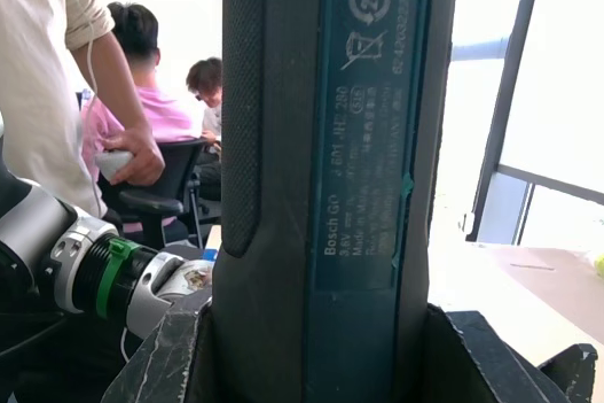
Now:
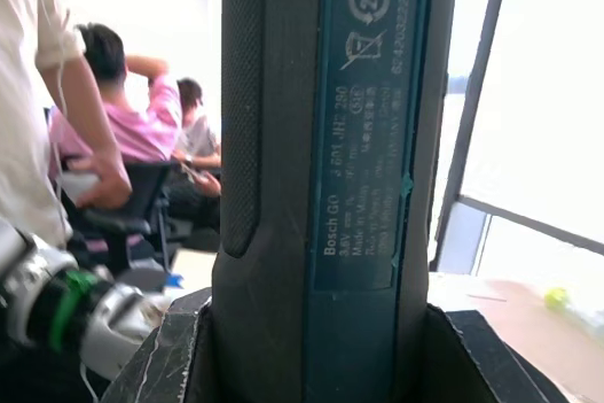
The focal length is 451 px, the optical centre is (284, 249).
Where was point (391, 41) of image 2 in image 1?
on the gripper
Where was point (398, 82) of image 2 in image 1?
on the gripper
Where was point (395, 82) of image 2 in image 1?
on the gripper
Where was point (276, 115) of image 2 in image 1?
on the gripper
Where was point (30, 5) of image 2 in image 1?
out of view
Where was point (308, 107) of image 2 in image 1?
on the gripper
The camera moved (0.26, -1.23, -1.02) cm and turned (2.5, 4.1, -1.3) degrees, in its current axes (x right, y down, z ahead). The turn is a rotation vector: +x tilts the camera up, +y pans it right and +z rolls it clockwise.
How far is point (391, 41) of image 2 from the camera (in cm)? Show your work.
Match in image 1: it moves with the camera, so can't triangulate
Depth by eye ≈ 6.0 cm
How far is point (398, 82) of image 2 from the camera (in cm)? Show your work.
Match in image 1: it moves with the camera, so can't triangulate
Depth by eye ≈ 6.2 cm
